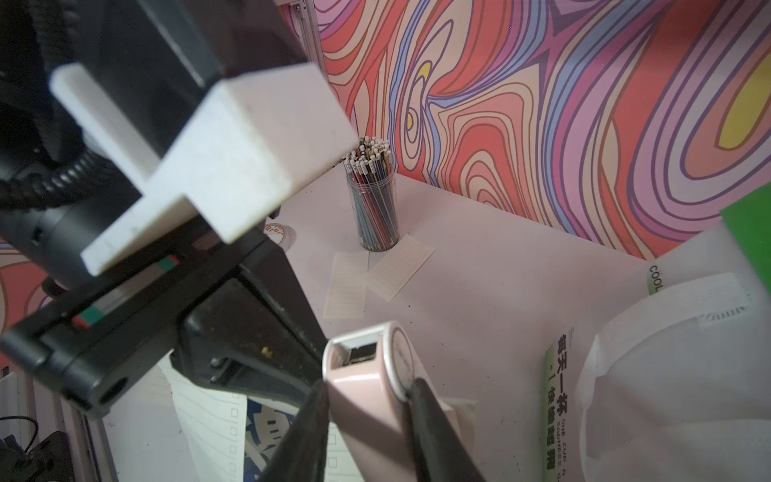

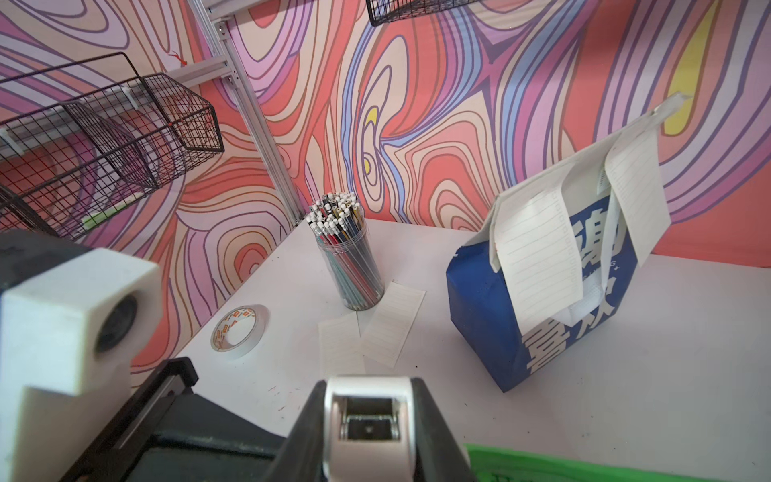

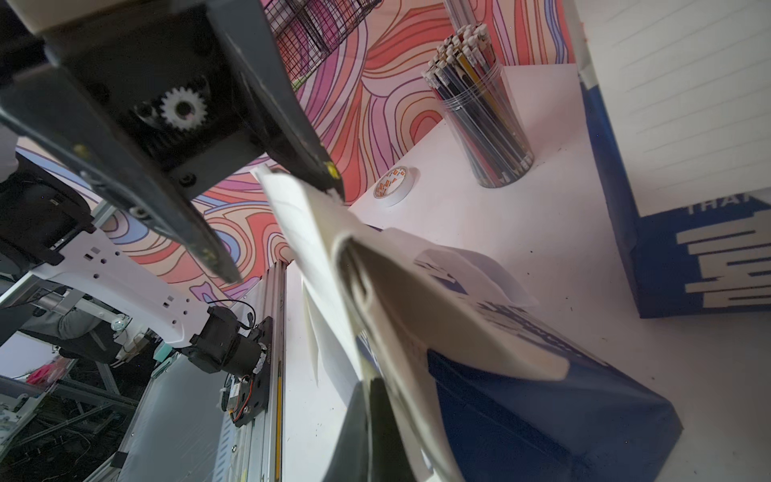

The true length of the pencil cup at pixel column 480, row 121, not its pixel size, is 15 centimeters.
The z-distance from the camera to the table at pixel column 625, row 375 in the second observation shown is 33 centimeters.
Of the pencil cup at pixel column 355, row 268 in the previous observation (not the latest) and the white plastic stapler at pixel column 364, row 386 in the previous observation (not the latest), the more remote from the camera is the pencil cup.
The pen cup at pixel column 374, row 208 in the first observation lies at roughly 47 centimeters from the camera.
